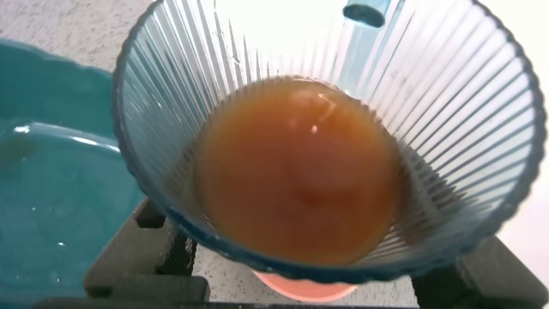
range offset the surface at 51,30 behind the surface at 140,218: 9 inches.
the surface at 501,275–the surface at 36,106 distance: 13 inches.
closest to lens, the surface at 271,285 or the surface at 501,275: The surface at 501,275.
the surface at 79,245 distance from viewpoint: 10 inches.
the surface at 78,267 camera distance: 9 inches.
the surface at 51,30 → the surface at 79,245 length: 10 inches.
